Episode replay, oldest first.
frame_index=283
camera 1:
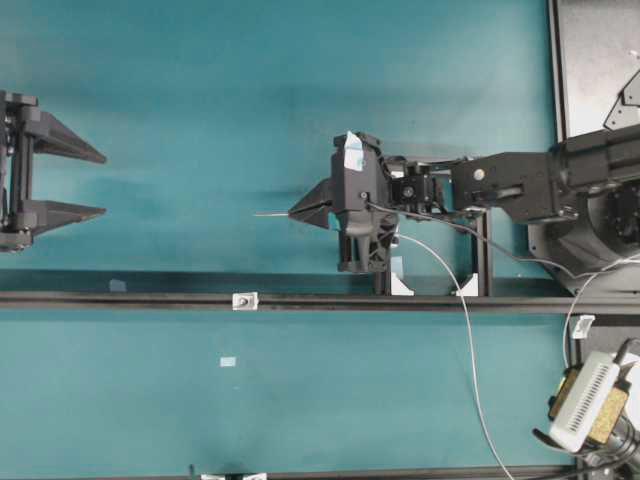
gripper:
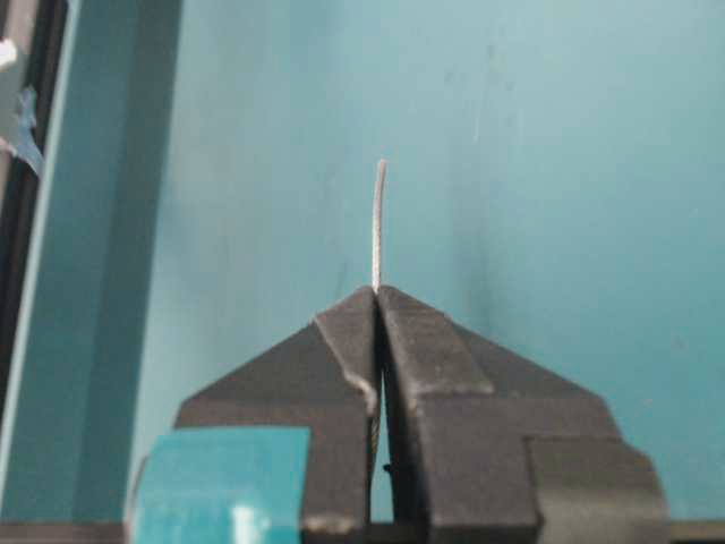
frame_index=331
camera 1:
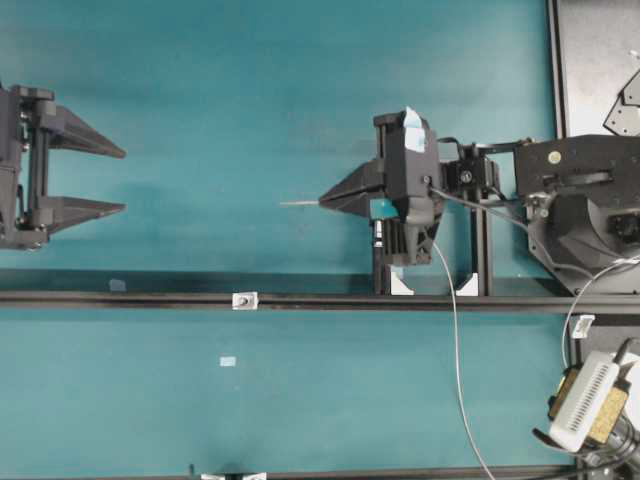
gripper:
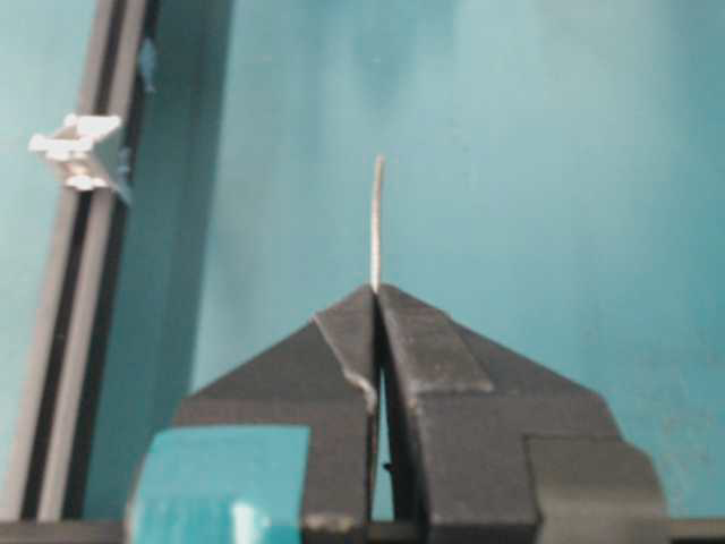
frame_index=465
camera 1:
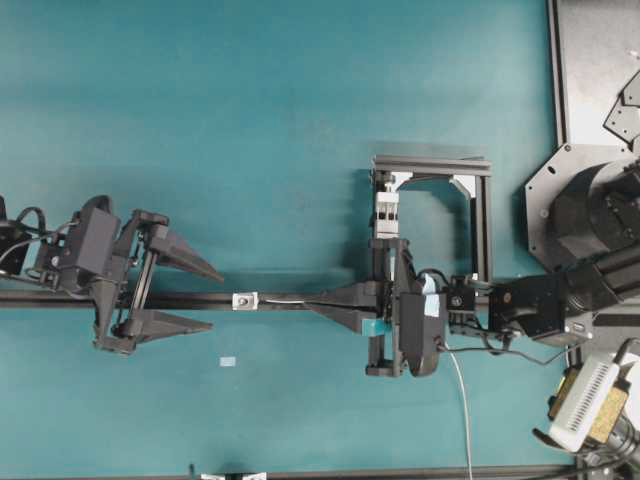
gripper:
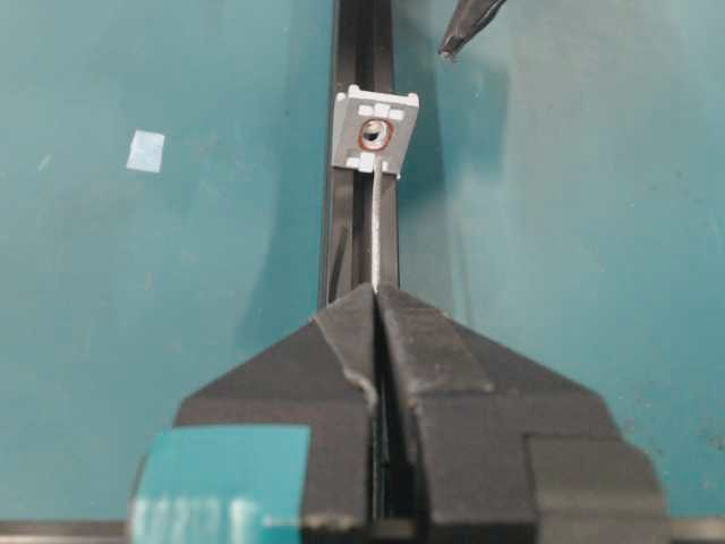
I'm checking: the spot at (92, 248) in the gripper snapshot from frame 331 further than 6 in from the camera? yes
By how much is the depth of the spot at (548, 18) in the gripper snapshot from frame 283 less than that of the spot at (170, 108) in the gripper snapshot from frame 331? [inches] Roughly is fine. 3 in
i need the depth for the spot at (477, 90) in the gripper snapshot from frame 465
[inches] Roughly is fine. 12 in
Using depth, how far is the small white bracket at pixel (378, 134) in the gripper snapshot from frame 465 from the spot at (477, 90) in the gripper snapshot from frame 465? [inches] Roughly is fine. 5 in
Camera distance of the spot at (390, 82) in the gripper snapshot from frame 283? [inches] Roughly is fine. 9 in
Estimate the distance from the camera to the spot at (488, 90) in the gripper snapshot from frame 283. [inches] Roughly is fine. 9 in
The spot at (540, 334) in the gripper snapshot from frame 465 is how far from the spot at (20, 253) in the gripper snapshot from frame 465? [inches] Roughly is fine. 6 in
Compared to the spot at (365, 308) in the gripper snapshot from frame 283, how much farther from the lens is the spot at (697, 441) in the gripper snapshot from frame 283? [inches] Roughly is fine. 3 in
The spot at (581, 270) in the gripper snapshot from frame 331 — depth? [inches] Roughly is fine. 12 in
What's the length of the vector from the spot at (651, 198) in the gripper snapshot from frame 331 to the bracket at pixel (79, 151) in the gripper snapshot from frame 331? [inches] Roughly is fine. 9 in
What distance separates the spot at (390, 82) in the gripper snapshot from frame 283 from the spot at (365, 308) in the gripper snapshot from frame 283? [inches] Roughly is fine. 5 in
